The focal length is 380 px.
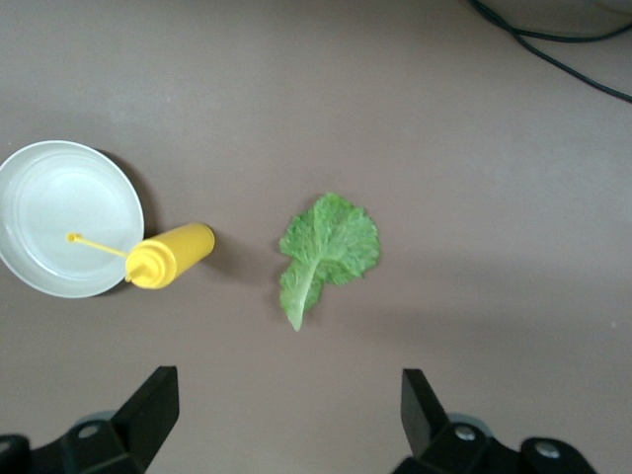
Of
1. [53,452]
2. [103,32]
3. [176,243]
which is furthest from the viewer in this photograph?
[103,32]

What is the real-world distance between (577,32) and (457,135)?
0.595 ft

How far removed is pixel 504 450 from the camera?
0.344ft

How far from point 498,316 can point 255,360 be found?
33.5 cm

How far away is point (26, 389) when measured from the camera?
541mm

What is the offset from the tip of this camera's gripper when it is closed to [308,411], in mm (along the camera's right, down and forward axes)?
(-3, 184, 373)

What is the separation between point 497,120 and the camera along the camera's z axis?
47.0 centimetres

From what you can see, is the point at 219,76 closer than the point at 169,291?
Yes

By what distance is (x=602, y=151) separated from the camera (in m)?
0.473

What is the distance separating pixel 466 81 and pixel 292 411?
1.617 ft

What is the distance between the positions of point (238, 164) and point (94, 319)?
0.968 feet

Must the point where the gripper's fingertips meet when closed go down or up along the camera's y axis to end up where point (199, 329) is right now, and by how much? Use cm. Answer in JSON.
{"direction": "down", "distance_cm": 6.4}

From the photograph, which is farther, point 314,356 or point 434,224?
point 314,356

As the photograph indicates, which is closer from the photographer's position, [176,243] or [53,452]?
[53,452]

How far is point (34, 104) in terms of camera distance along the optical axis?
18.84 inches

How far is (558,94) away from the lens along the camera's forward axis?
0.463m

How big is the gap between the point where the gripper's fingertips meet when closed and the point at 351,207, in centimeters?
34.1

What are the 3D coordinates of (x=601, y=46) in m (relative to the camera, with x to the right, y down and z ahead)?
(0.339, -0.230, 0.454)

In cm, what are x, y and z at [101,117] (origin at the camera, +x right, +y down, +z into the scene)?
(-27.5, -15.4, 47.9)

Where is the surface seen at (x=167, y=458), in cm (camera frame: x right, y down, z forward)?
(-22.1, 32.3, 55.5)

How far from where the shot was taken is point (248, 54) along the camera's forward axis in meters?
0.463

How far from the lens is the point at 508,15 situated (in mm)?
451

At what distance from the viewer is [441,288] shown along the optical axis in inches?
19.86

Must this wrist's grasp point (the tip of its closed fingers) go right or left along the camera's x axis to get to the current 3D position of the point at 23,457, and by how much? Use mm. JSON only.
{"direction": "left", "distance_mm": 66}

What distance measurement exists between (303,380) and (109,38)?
19.95 inches

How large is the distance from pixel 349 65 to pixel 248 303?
0.330 meters

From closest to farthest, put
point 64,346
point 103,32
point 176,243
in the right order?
point 176,243, point 103,32, point 64,346
